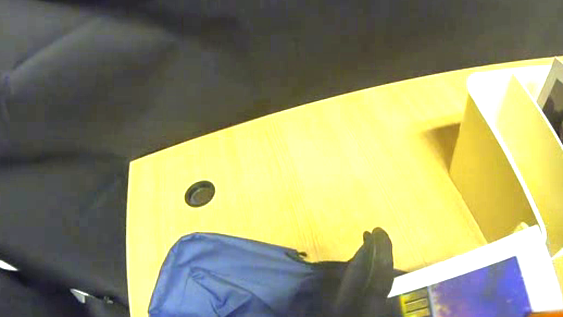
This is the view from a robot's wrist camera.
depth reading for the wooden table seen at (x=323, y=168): 0.592 meters.
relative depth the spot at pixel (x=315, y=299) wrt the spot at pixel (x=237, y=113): -0.308 meters.
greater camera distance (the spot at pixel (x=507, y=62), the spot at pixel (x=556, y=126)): The spot at pixel (x=507, y=62).
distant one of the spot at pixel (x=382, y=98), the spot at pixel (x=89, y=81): The spot at pixel (x=382, y=98).
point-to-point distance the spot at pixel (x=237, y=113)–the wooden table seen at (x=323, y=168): 0.201 meters.
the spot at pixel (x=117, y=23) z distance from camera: 0.400 meters.
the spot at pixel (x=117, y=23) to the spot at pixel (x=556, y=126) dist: 0.623 meters.
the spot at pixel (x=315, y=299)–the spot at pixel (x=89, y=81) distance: 0.462 meters.
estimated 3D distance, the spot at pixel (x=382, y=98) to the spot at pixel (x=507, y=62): 0.349 meters.
